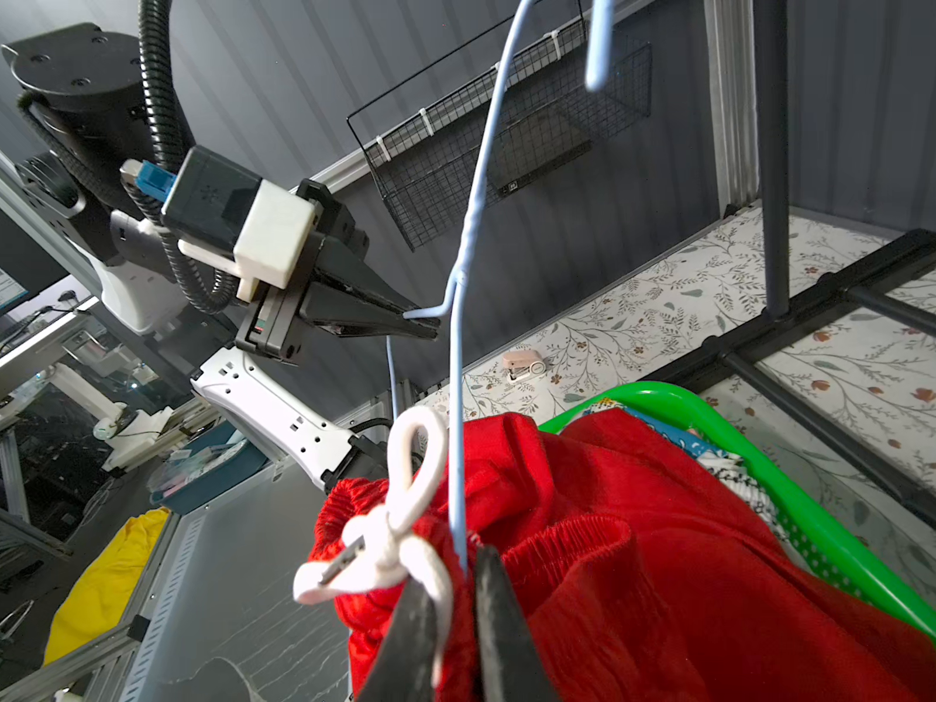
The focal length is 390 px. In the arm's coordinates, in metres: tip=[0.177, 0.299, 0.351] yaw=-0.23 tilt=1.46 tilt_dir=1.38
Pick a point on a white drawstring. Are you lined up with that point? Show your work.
White drawstring: at (385, 547)
Going straight down, the gripper lands at: (465, 569)
Offset right in the image ≈ -0.008 m
Offset up in the image ≈ -0.005 m, ignoring height (the point only appears above the landing spot because of the viewpoint)
Image right, in the arm's axes = (cos(yaw), sin(yaw)) = (cos(-0.23), sin(-0.23)) = (0.974, -0.228)
Image up, in the arm's axes = (-sin(yaw), cos(yaw)) = (0.228, 0.974)
Move = offset right · image right + offset up · image up = -0.008 · (0.974, -0.228) + (-0.005) · (0.228, 0.974) = (-0.009, -0.003) m
New position = tip + move = (0.177, 0.299) + (-0.009, -0.003) = (0.168, 0.296) m
Distance to move = √((-0.009)² + (-0.003)²) = 0.009 m
Lined up (within 0.02 m)? 0.009 < 0.02, so yes
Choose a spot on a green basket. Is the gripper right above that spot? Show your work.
Green basket: at (829, 534)
Going straight down, the gripper lands at: (465, 569)
Offset right in the image ≈ 0.162 m
Offset up in the image ≈ 0.103 m
Image right, in the arm's axes = (cos(yaw), sin(yaw)) = (cos(-0.23), sin(-0.23)) = (0.974, -0.228)
Image up, in the arm's axes = (-sin(yaw), cos(yaw)) = (0.228, 0.974)
Move = offset right · image right + offset up · image up = 0.162 · (0.974, -0.228) + 0.103 · (0.228, 0.974) = (0.181, 0.063) m
New position = tip + move = (0.177, 0.299) + (0.181, 0.063) = (0.358, 0.362) m
Distance to move = √(0.181² + 0.063²) = 0.192 m
Lined up (within 0.02 m)? 0.192 ≥ 0.02, so no
